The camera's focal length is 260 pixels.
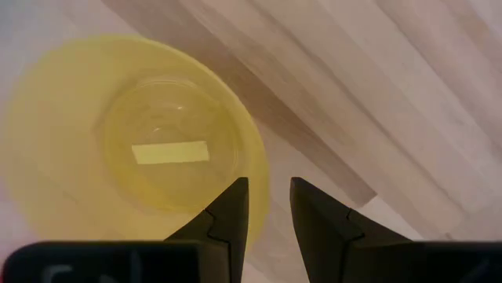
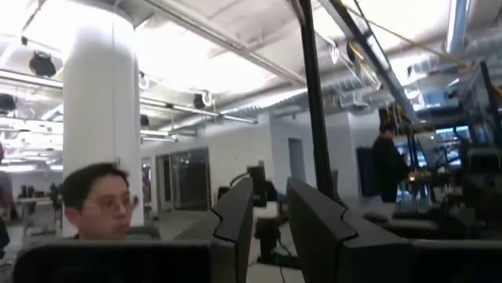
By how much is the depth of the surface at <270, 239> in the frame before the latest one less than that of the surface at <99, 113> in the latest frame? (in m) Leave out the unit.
2.124

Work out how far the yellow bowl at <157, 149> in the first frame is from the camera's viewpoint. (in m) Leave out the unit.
0.152

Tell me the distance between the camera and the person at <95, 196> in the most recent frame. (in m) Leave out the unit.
0.737

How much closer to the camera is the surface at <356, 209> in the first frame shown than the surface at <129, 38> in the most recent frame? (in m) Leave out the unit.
2.450

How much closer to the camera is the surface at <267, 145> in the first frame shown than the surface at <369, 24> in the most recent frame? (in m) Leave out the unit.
2.920

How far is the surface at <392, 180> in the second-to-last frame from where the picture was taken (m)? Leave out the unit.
0.148

